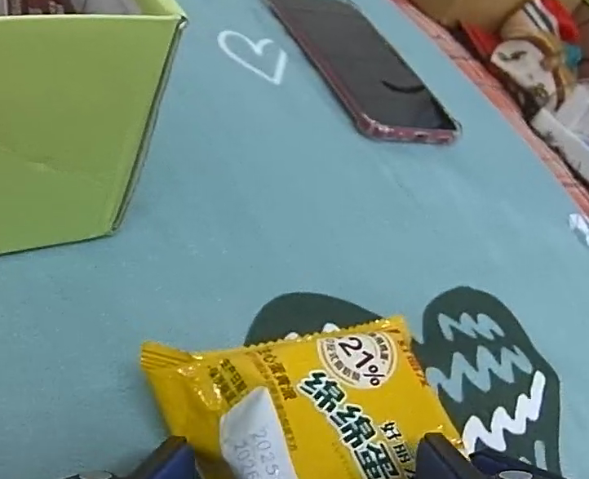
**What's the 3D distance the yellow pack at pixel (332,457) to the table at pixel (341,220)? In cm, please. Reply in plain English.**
Straight-line distance, the yellow pack at pixel (332,457) to the table at pixel (341,220): 15.0 centimeters.

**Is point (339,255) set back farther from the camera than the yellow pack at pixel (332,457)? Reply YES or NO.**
YES

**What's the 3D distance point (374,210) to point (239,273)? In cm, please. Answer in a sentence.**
Point (374,210) and point (239,273) sit about 8.8 centimeters from each other.

